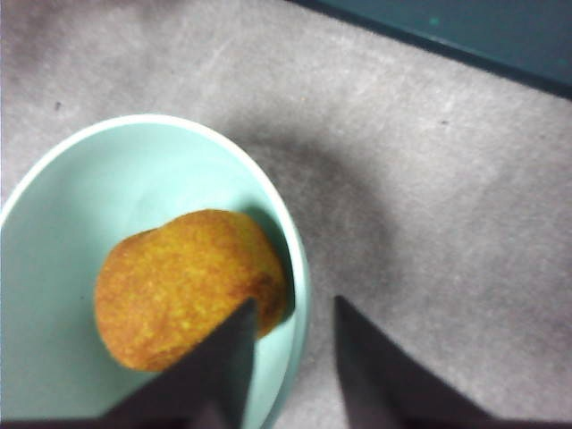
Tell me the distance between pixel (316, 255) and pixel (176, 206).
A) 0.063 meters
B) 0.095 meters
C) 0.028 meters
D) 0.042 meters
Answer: A
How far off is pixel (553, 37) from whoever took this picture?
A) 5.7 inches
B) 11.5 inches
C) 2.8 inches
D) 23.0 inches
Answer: A
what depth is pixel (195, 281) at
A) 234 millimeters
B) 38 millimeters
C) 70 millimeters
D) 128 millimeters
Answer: D
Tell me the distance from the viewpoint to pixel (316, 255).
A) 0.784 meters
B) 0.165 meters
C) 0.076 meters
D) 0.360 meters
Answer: B
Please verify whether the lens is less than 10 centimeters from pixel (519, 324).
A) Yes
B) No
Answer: B
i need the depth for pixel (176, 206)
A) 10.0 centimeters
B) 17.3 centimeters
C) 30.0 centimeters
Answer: B
